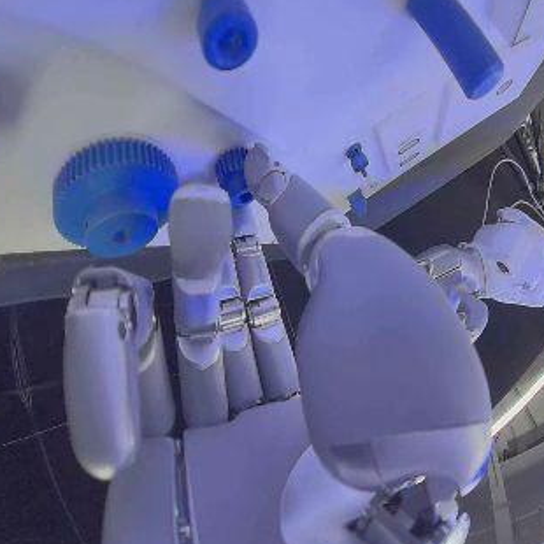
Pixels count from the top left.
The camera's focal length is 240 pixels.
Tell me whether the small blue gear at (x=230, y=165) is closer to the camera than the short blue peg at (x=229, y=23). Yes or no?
No
